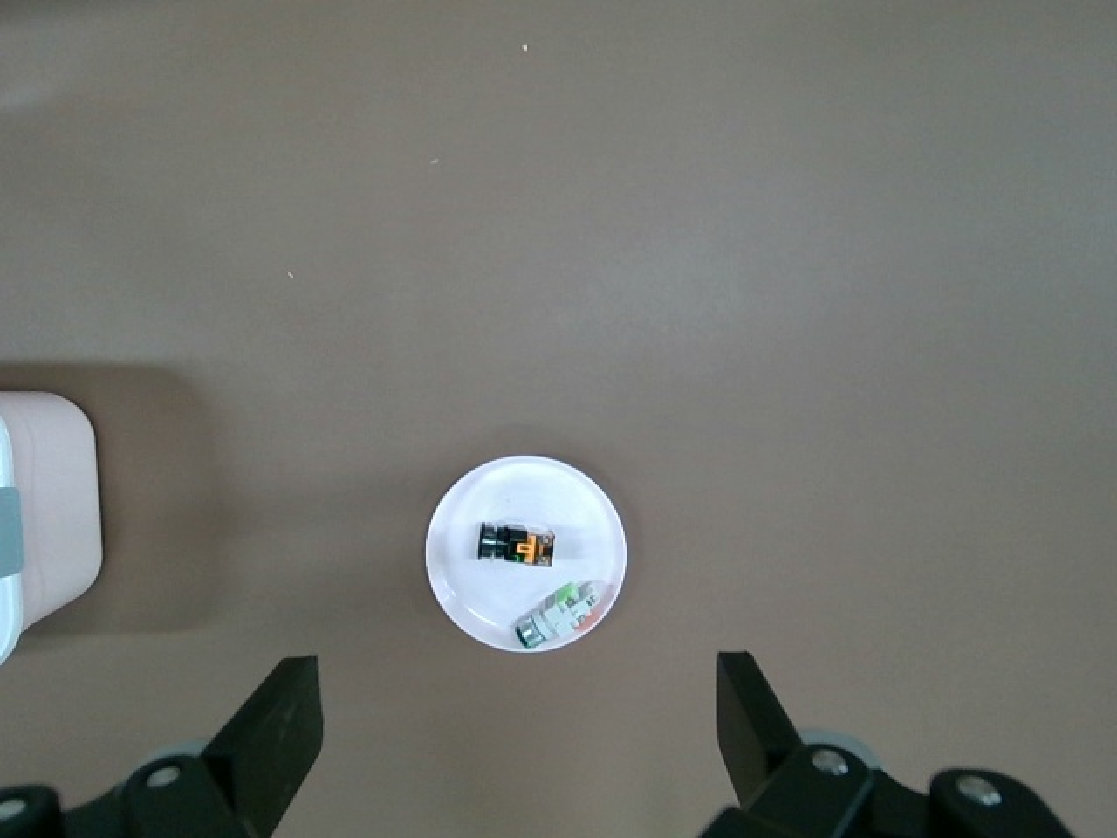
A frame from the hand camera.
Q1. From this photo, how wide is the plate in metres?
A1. 0.185 m

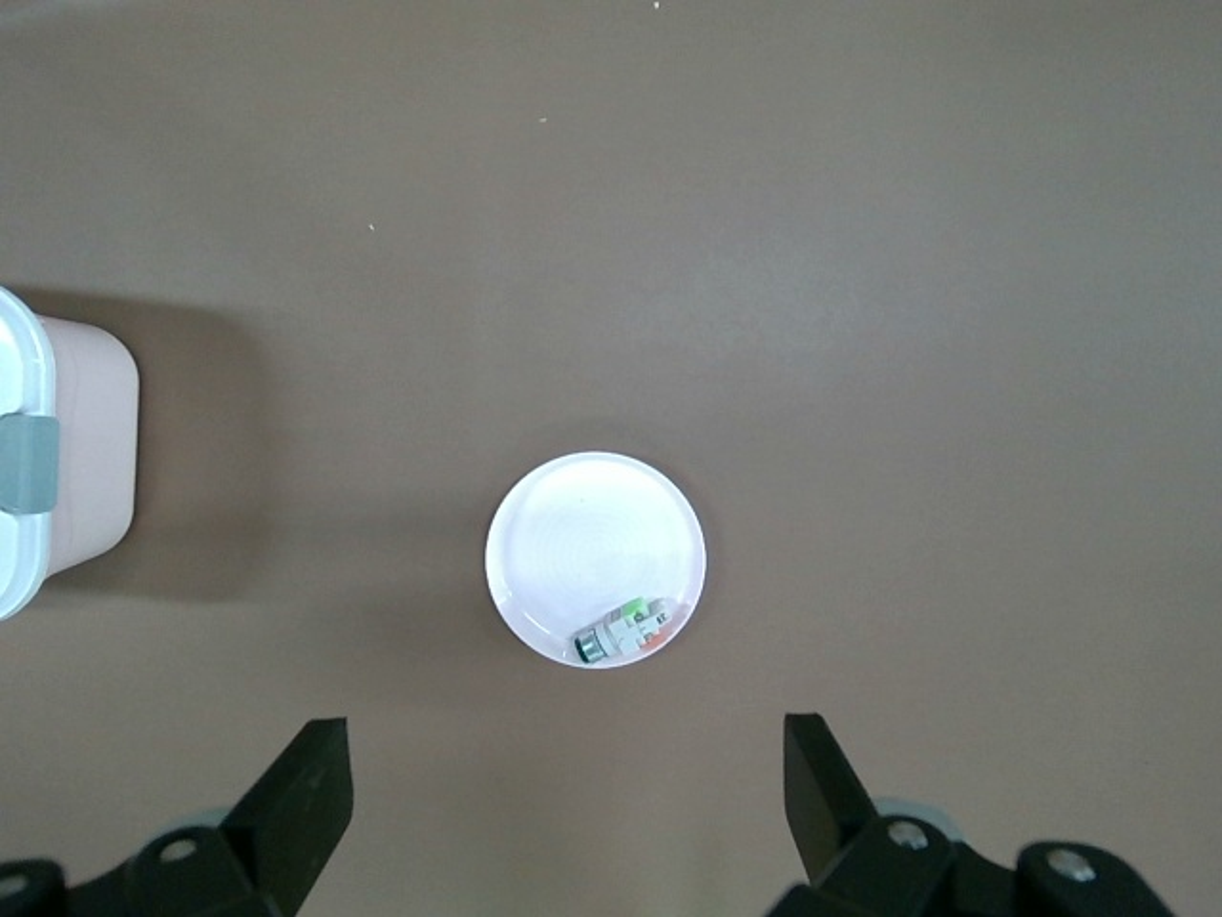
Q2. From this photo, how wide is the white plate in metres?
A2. 0.185 m

